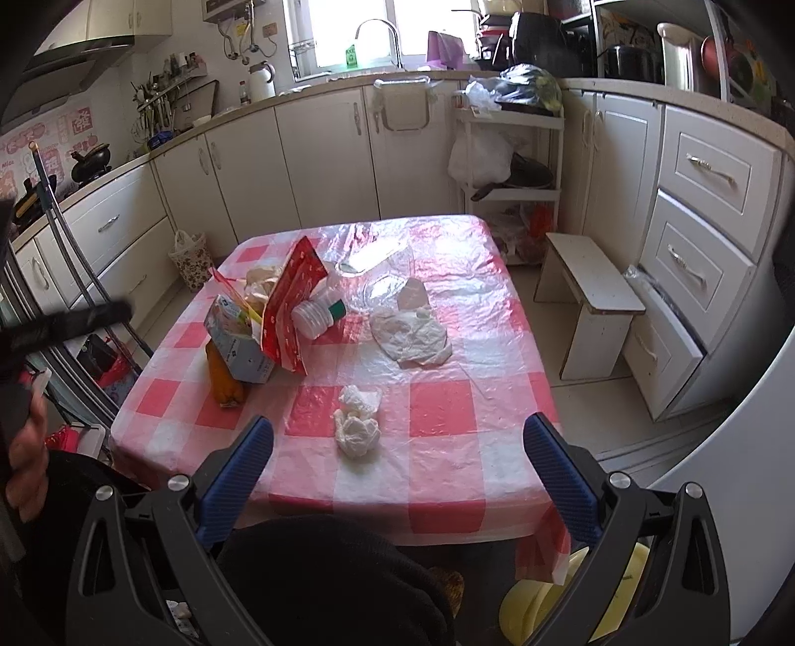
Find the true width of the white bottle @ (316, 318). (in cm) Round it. 4 cm
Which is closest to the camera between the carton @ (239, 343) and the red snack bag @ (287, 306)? the carton
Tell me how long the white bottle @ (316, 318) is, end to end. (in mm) 60 mm
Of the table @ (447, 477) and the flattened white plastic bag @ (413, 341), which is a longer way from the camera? the flattened white plastic bag
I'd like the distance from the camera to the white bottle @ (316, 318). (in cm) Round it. 30 cm
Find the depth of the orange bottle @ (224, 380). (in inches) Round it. 11 in
